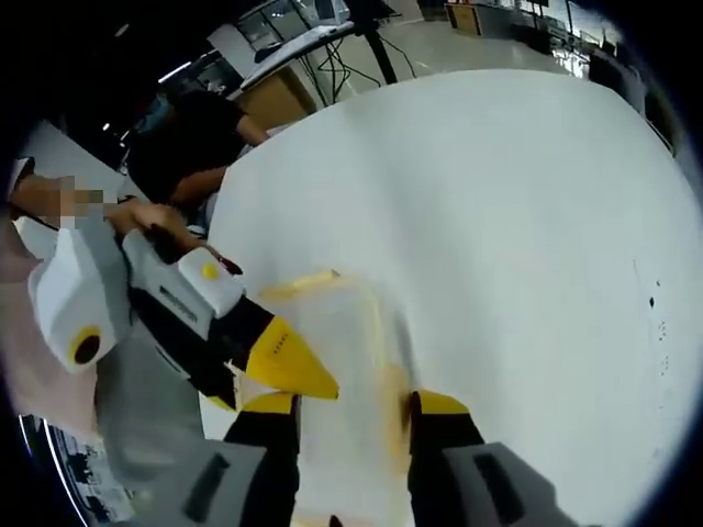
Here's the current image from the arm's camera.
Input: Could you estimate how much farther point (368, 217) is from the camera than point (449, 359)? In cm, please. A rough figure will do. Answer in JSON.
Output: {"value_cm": 7}
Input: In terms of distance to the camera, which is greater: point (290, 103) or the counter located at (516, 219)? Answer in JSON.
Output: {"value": "point (290, 103)"}
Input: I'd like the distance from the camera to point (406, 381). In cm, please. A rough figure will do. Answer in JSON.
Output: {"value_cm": 17}
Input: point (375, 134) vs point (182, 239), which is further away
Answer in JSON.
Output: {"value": "point (375, 134)"}
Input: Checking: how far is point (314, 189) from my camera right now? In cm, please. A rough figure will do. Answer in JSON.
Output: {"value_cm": 28}
